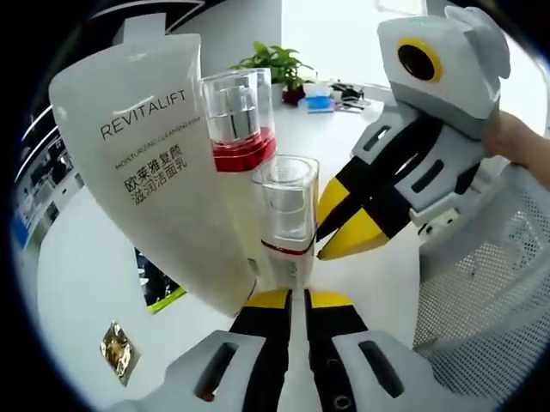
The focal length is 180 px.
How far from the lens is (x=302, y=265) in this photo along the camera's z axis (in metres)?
0.102

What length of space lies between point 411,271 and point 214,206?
198mm

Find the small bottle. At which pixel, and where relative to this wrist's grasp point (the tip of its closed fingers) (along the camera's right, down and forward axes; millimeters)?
(286, 209), offset (0, -51, -45)

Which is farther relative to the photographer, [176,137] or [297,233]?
[297,233]

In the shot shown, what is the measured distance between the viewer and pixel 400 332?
0.116m

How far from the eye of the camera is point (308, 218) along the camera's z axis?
85mm

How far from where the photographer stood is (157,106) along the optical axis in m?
0.037

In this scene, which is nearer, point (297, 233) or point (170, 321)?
point (297, 233)

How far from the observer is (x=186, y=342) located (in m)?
0.112

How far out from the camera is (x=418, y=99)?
7.8cm

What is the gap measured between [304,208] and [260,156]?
0.034 meters

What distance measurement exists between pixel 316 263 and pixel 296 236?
0.104 meters

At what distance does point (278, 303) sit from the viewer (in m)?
0.085

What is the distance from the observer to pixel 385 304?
0.140m

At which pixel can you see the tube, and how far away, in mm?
[150, 164], 41 mm

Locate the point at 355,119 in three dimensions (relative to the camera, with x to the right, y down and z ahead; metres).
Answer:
(0.243, -0.358, 0.618)

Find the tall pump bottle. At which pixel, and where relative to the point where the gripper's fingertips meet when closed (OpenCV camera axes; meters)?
(236, 120), offset (-0.024, -0.093, -0.050)

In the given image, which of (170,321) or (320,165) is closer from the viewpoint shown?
(170,321)

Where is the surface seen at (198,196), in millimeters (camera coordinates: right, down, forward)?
(-36, -6, 63)

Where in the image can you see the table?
(77, 283)

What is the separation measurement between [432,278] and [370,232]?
0.139m
